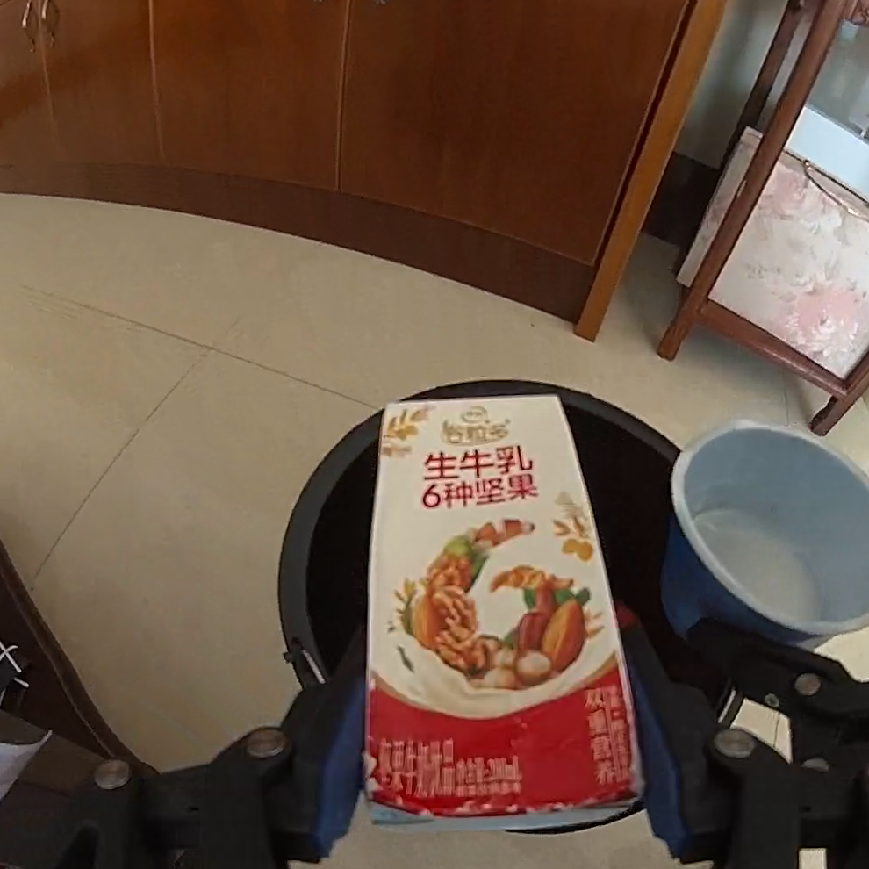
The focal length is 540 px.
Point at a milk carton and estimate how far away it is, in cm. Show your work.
Pixel: (491, 608)
Edges: (368, 619), (614, 607)
Span in the image = sqrt((614 - 368)^2 + (619 - 607)^2) = 246 px
True span: about 4.9 cm
Depth = focal length * true span / span in the image = 540 * 4.9 / 246 = 10.8 cm
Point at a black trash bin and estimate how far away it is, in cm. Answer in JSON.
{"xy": [328, 503], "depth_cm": 25.5}
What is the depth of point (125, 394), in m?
0.54
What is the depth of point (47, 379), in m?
0.53
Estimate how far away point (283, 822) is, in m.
0.06
